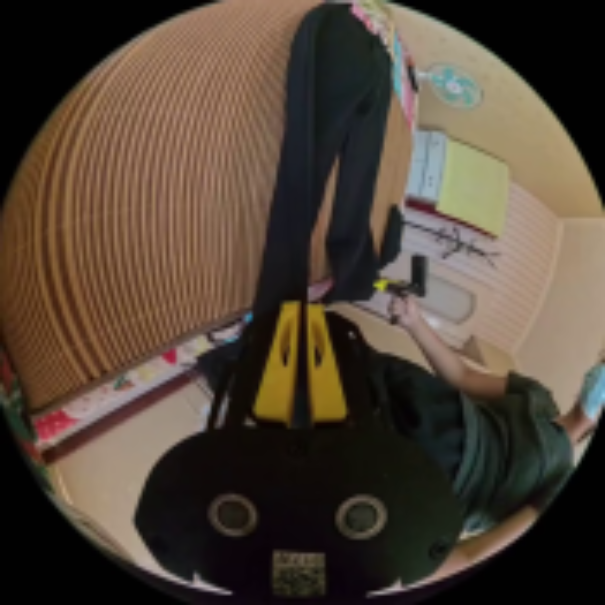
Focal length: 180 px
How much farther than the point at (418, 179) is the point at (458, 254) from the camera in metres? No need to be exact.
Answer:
0.4
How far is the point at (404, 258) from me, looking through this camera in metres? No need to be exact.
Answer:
2.5
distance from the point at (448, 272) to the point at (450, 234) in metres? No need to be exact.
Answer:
0.6
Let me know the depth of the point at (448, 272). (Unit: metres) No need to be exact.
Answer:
2.1
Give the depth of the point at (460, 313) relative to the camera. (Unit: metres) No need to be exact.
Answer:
2.2
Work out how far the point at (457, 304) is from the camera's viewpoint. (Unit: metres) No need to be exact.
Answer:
2.2
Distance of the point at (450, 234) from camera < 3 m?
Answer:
Yes.
